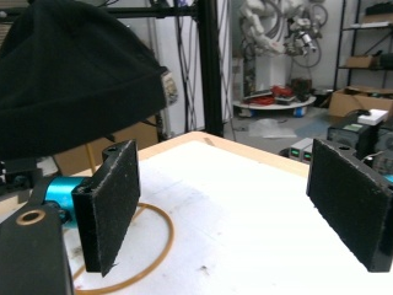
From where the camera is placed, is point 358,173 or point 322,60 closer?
point 358,173

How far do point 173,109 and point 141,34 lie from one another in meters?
0.590

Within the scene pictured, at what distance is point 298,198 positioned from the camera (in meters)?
0.398

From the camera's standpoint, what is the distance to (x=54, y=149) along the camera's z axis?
0.595 ft

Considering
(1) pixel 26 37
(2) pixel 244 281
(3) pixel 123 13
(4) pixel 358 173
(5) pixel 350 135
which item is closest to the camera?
(4) pixel 358 173

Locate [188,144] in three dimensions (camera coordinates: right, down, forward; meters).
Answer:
(-0.019, -0.007, 0.632)

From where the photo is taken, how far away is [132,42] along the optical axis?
0.857ft

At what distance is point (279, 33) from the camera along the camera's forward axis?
2.819m

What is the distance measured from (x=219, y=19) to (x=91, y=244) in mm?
1490

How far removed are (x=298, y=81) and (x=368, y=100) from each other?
1.038 m

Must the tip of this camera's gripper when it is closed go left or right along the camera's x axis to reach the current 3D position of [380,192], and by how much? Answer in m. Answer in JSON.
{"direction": "right", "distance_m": 0.038}

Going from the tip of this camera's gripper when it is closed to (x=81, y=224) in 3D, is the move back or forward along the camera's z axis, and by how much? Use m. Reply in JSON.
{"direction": "back", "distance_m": 0.043}

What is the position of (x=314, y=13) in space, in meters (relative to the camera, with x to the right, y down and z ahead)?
(1.353, -1.523, 3.023)

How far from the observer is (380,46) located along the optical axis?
9.025 feet

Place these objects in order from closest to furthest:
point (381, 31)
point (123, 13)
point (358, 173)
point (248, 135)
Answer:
point (358, 173) → point (123, 13) → point (248, 135) → point (381, 31)

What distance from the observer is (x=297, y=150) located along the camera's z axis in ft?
5.829

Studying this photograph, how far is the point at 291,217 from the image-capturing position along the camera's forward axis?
0.359 metres

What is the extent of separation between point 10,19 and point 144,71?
97.7 cm

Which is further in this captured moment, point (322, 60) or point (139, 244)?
point (322, 60)

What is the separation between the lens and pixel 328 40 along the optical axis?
300.4 cm

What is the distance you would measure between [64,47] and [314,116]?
9.728 ft

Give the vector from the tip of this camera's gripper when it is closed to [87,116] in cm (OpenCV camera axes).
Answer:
(-8.7, -2.9, 7.9)

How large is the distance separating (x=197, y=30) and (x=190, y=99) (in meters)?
0.348

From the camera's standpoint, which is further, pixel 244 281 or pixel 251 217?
pixel 251 217

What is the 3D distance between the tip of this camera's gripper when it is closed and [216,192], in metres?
0.328

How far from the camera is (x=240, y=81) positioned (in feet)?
9.952

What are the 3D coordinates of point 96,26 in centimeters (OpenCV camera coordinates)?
(-9.1, -11.0, 24.0)
